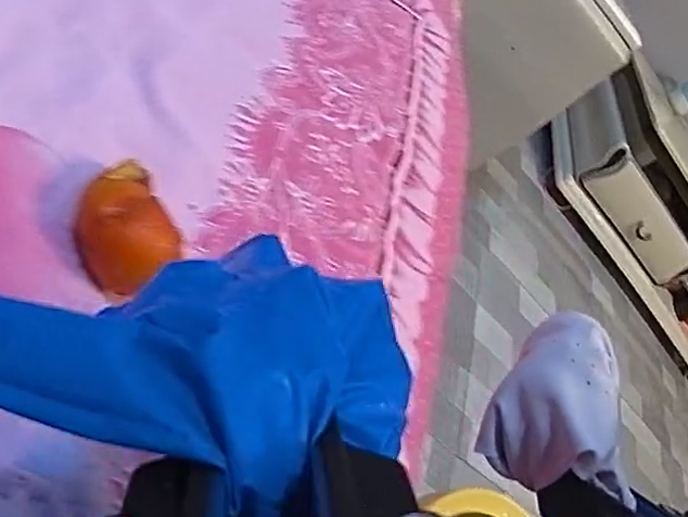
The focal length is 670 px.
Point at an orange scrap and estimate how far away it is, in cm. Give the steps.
Location: (127, 226)
Edge pixels: (77, 255), (167, 206)
Span in pixels = √((167 − 77)² + (255 − 206)²) = 102 px
Real span ≈ 4.3 cm
Distance = focal length × real span / span in pixels = 670 × 4.3 / 102 = 28.2 cm
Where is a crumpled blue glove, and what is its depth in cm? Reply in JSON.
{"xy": [241, 373], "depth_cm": 10.3}
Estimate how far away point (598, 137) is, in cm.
198.8
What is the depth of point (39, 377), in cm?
9.3
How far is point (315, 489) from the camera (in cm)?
9.1
